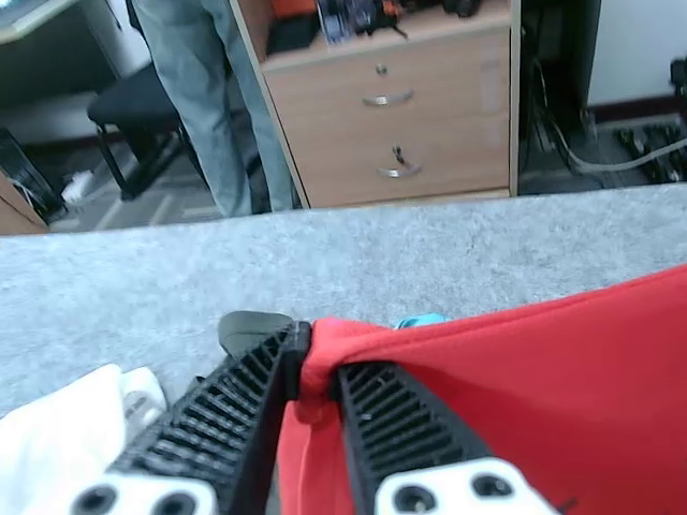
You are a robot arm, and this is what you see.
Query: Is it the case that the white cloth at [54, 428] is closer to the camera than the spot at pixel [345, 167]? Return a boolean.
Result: true
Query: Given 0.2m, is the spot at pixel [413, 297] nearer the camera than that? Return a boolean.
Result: false
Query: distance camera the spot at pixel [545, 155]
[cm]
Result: roughly 143.9cm
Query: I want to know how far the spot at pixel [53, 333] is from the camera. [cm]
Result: roughly 41.1cm
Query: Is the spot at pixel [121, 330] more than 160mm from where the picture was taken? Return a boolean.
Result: true
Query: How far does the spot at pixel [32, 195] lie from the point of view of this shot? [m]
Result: roughly 2.071m
